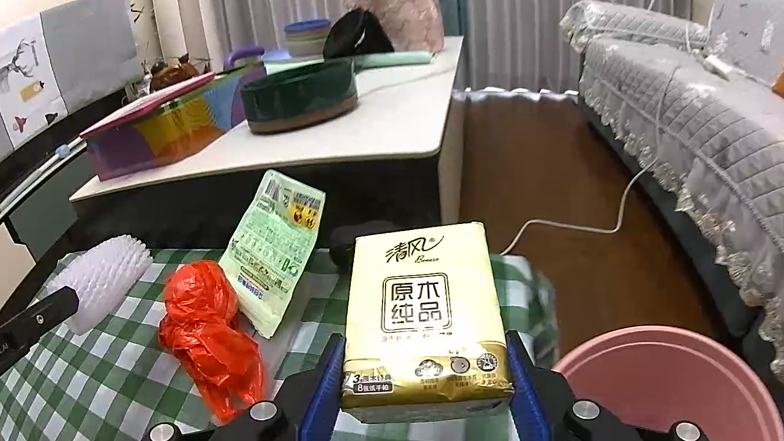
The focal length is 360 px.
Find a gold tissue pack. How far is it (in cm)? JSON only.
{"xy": [425, 340], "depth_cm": 10.9}
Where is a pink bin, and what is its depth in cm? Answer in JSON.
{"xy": [657, 377], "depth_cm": 28.8}
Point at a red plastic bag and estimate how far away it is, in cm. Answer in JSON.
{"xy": [200, 331], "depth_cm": 20.3}
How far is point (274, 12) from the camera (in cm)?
166.6
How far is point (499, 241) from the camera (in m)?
0.836
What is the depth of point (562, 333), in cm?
60.8
